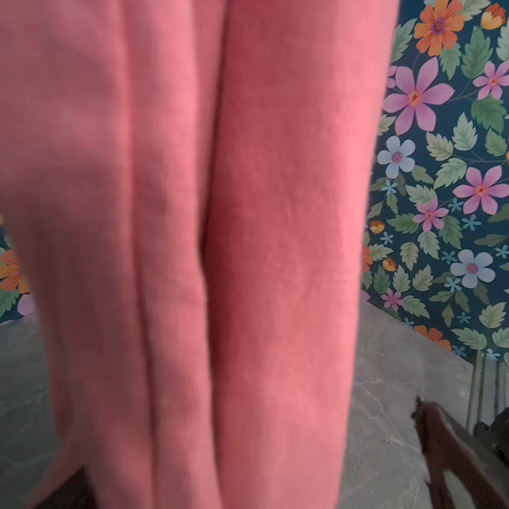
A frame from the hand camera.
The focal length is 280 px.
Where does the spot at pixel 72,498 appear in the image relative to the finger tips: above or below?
Below.

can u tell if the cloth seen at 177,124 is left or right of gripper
Left.

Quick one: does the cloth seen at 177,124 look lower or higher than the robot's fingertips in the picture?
Higher.

